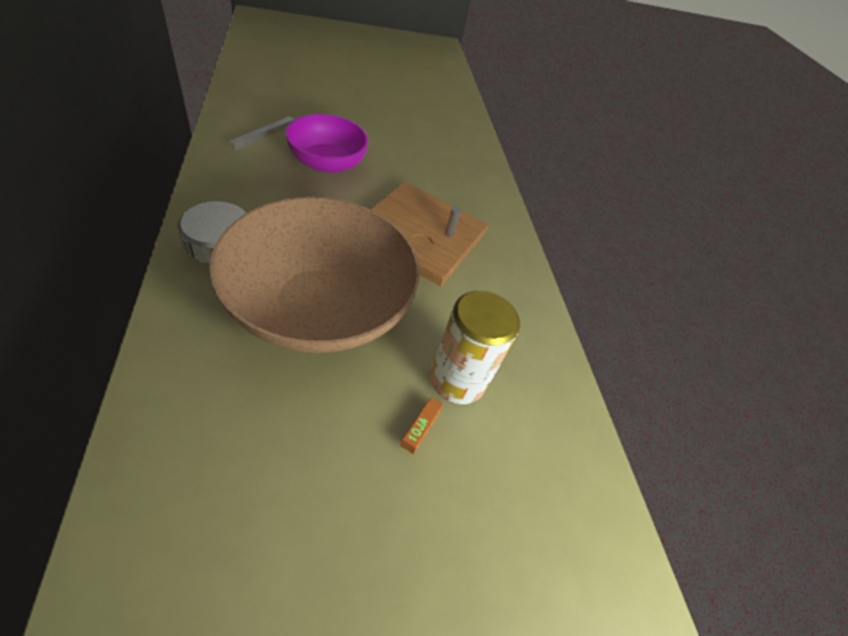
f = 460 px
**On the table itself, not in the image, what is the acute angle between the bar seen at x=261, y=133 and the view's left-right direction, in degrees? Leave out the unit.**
54

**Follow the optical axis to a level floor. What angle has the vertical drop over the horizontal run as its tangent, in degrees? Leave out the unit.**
50

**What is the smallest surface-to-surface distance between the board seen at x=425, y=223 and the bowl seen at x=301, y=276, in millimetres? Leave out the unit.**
27

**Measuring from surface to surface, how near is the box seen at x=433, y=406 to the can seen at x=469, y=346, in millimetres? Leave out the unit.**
14

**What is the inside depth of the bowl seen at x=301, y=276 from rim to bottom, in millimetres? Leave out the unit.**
66

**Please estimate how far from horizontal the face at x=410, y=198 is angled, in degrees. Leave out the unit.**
0

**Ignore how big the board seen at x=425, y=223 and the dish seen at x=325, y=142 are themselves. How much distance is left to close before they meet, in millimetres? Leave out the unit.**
76

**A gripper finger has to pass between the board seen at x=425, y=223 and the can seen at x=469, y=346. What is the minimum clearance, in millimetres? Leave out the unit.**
111

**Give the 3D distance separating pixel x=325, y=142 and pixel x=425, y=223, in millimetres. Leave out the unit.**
253

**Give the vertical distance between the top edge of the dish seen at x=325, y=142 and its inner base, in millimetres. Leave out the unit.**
39

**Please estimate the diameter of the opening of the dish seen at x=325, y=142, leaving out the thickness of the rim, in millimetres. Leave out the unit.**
118

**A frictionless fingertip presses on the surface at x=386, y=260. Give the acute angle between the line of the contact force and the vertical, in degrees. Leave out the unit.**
45

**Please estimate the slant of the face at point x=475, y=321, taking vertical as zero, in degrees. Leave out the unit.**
90

